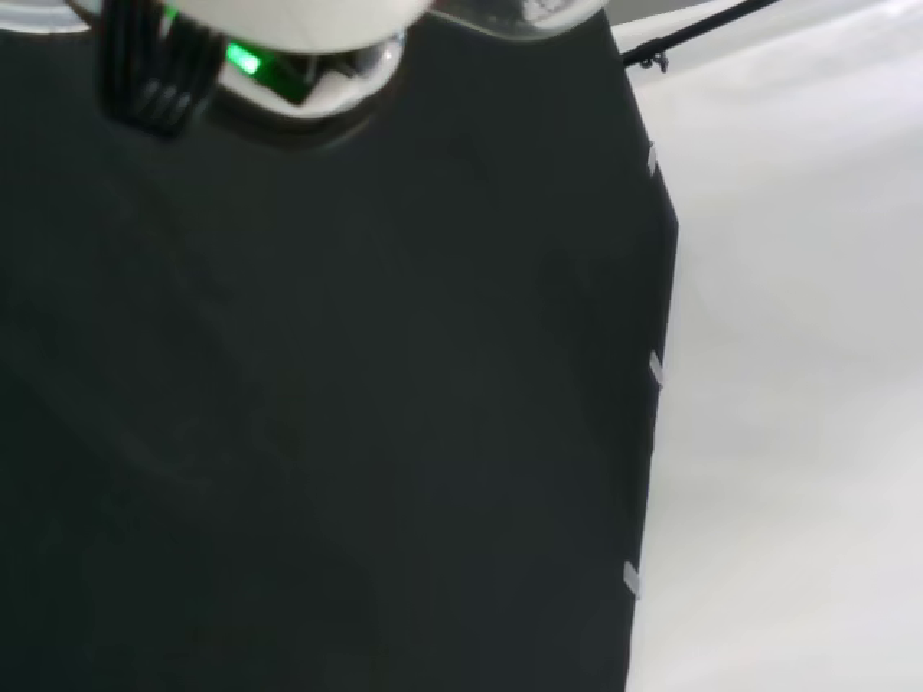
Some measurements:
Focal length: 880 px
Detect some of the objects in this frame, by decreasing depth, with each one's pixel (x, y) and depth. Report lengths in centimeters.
- black metal pole: [652, 51]; 125.7 cm
- gray tape piece: [632, 578]; 85.2 cm

